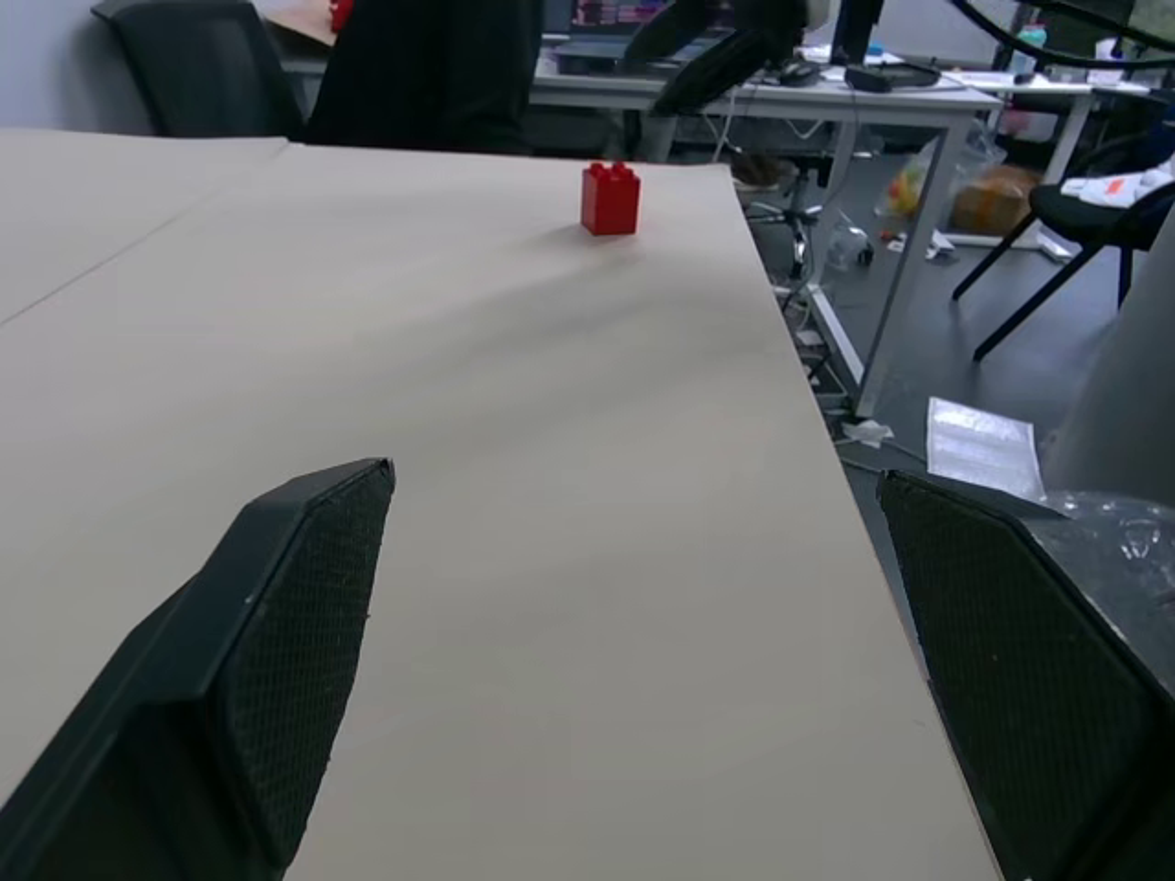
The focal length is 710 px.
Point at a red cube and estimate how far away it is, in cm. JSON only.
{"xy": [610, 197], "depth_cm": 50.4}
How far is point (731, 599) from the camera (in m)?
0.23
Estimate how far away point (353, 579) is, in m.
0.09
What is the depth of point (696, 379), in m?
0.35
